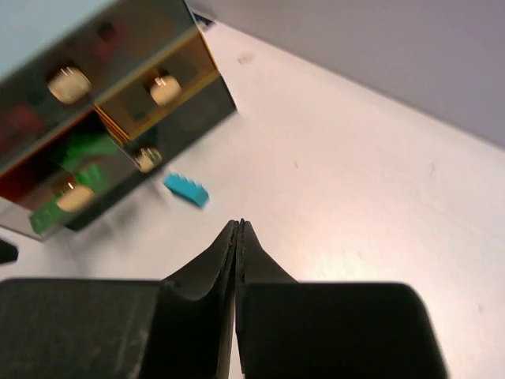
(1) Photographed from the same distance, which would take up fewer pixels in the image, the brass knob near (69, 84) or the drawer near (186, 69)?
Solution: the brass knob
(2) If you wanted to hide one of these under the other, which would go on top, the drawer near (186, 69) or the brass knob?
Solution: the drawer
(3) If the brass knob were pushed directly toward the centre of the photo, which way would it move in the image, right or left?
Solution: right
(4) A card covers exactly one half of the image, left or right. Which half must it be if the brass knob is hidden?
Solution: left
